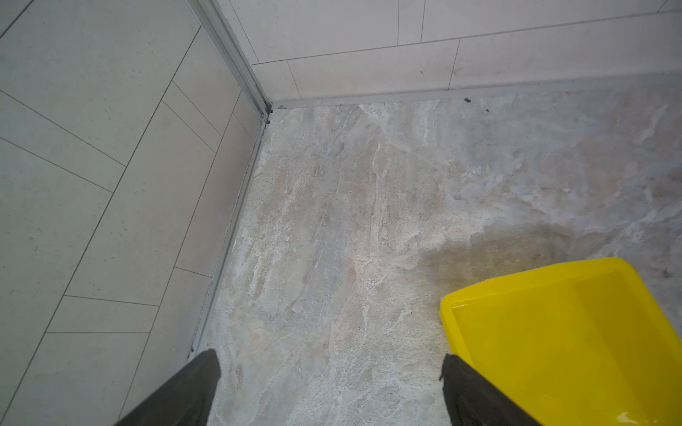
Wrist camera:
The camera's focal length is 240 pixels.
Input: Is the distance from the camera to the spot at pixel (278, 382) greater than the distance to the spot at pixel (502, 289)?
Output: yes
Input: is the spot at pixel (70, 85) nearer to camera compared to the spot at pixel (589, 156)
Output: yes
Input: From this vantage point, how far off is the spot at pixel (560, 121)?
Output: 36.1 centimeters
Input: what depth is the spot at pixel (478, 185) at
Output: 35.7 centimeters
Input: What distance is there between the spot at pixel (560, 121) and the spot at pixel (502, 289)?
Output: 29.1 centimeters
Input: I need to know: is the spot at pixel (299, 370) over 48 centimeters from the camera?
Output: no
Input: Distance from the spot at pixel (299, 370) to the spot at pixel (589, 156)?
Output: 49.2 centimeters
